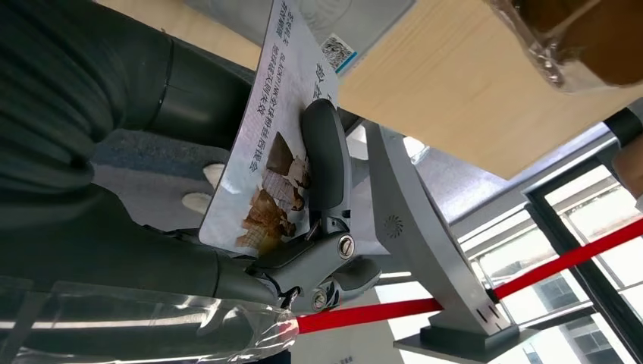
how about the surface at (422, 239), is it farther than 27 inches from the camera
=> Yep
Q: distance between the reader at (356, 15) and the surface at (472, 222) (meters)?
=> ~3.218 meters
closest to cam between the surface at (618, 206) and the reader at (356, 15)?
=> The reader at (356, 15)
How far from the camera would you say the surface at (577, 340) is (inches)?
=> ~106.1 inches
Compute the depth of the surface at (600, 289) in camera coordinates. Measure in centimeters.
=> ~255.9 centimeters
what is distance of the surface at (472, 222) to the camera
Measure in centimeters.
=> ~304.2 centimeters
